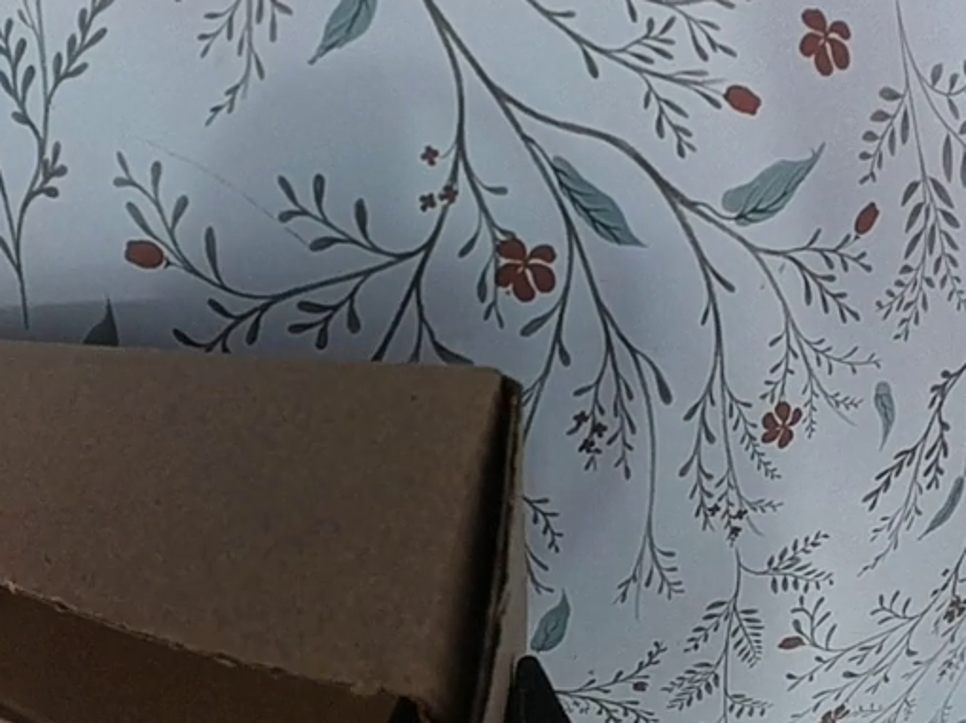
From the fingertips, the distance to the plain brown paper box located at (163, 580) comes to 2.2 inches.
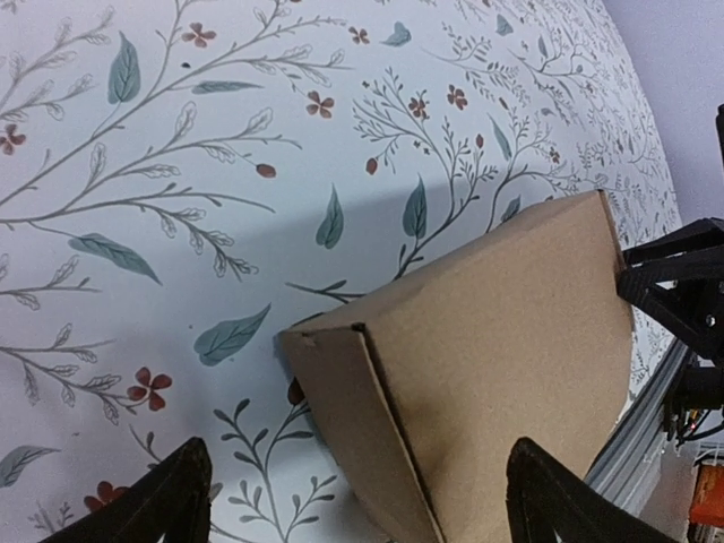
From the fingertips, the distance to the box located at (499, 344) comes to 2.4 inches.
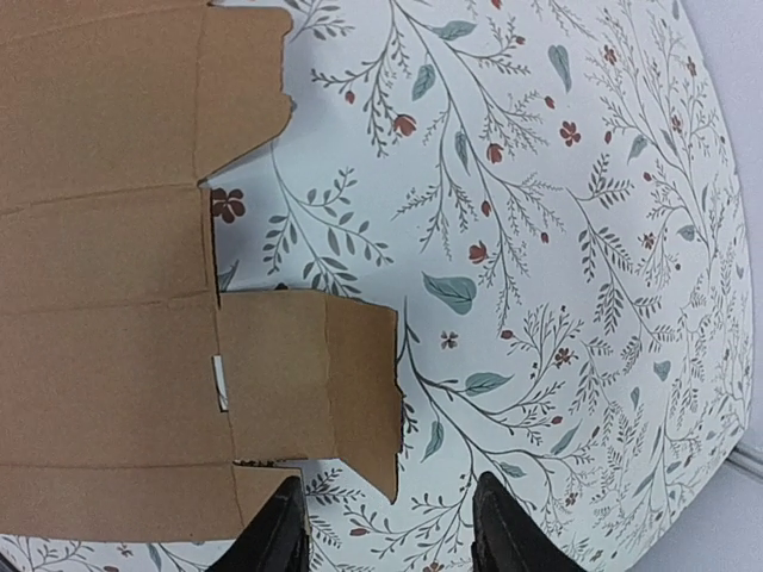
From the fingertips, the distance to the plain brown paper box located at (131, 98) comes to 7.5 inches.
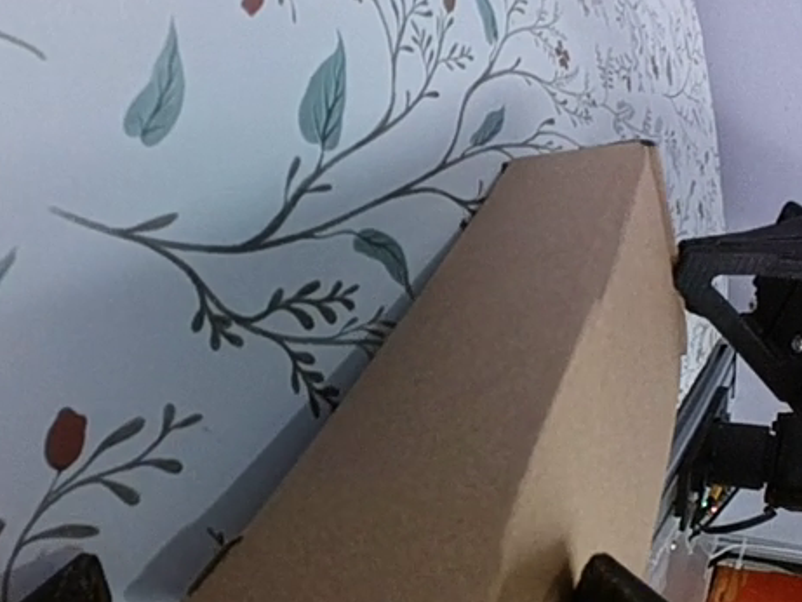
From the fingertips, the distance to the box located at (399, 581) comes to 0.7 inches.
